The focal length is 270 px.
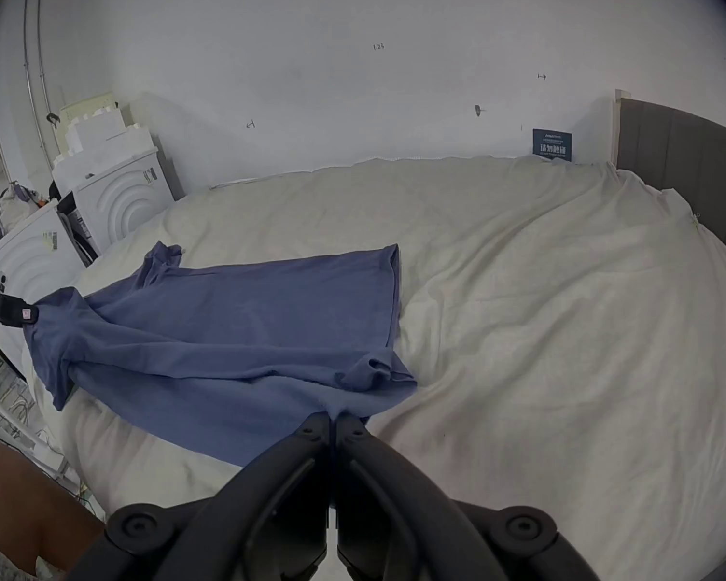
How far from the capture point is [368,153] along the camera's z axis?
1047mm

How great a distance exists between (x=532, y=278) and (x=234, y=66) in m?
1.381

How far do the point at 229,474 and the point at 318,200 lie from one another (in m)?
0.590

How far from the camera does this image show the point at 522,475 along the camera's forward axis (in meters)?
0.147

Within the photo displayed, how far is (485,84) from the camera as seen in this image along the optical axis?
764mm

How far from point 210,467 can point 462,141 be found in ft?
3.828

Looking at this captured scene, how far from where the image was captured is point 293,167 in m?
1.154

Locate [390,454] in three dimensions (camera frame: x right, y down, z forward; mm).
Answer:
(9, 50, 74)

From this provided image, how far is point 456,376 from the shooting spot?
0.732 feet

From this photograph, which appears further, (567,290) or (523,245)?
(523,245)

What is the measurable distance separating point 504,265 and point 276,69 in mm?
1178

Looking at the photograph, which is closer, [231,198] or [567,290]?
[567,290]

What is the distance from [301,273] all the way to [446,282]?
0.186 m

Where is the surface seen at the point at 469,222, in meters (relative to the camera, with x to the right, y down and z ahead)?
(0.179, -0.113, 0.428)

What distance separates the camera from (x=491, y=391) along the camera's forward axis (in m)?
0.206

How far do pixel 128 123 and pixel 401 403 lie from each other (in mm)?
2115

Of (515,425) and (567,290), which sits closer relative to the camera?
(515,425)

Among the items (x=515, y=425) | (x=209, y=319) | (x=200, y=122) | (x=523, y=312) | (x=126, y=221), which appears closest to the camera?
(x=515, y=425)

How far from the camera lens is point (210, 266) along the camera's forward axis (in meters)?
0.439

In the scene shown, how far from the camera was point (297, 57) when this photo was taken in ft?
2.716

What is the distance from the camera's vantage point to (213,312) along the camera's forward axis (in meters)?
0.309

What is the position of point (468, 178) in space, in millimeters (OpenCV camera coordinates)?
(276, -285, 637)

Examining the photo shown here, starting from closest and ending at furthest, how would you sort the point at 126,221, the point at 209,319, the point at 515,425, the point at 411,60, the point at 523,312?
1. the point at 515,425
2. the point at 523,312
3. the point at 209,319
4. the point at 411,60
5. the point at 126,221
